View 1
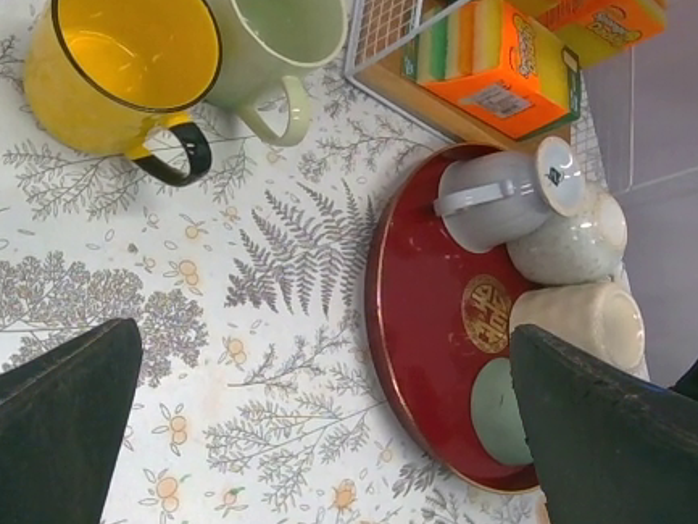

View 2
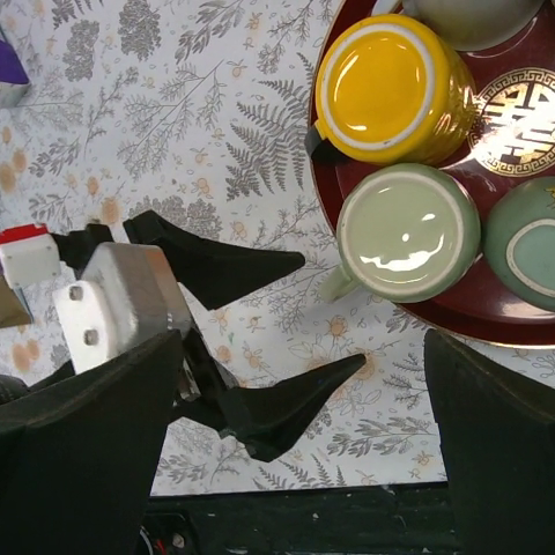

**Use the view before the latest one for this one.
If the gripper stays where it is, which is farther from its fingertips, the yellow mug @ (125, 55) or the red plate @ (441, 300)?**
The red plate.

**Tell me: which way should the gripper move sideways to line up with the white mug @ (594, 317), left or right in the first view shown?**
Right.

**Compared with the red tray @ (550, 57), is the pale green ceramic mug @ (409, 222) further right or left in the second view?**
Left.

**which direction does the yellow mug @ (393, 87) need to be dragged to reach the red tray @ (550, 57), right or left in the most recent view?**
Right.

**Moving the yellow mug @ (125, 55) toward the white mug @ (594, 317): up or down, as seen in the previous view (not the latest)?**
Down.

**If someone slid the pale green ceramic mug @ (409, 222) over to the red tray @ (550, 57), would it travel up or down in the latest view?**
Up.

